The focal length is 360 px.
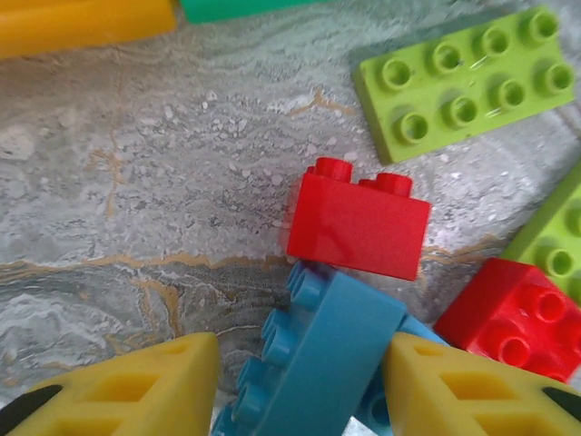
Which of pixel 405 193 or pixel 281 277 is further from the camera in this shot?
pixel 281 277

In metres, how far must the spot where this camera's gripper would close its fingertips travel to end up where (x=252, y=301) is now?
0.03

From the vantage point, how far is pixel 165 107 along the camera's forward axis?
10.7 cm

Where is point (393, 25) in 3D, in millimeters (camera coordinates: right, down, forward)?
(32, -62, 114)

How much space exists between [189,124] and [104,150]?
2.6cm

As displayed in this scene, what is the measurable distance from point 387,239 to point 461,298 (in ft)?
0.17

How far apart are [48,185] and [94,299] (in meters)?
0.04

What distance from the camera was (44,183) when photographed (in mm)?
104

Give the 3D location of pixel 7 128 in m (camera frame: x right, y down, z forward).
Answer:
(-0.084, -0.026, 0.102)

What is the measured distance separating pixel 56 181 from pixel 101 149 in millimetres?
16

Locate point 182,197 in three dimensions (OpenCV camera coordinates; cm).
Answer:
(-3.4, -0.6, 10.8)

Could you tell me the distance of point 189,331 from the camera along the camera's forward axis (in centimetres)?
10.9

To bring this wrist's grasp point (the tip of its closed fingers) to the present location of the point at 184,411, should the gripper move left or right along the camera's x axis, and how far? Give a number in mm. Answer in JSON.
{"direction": "left", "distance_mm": 23}

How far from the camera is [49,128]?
10.4 centimetres

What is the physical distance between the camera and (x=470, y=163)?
0.387 feet

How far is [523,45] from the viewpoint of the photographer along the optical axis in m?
0.11

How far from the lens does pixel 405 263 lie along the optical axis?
84mm

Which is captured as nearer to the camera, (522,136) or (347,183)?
(347,183)

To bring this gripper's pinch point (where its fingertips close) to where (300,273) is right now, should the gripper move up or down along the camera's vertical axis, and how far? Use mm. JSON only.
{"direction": "up", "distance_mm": 20}

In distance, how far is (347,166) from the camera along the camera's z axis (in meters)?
0.09

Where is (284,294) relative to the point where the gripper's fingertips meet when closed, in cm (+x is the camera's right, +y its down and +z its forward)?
(-0.5, -1.1, 1.9)

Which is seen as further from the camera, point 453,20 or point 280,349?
point 453,20

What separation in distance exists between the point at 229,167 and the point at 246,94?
0.02 meters

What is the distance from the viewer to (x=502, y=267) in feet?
0.36

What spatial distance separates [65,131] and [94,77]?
1.8 cm
